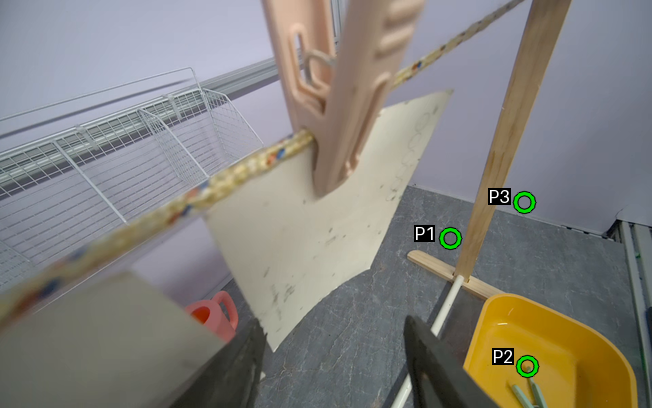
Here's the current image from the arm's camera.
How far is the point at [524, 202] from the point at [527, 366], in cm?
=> 40.6
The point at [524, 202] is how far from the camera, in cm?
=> 60.4
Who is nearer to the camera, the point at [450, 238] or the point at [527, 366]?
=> point at [527, 366]
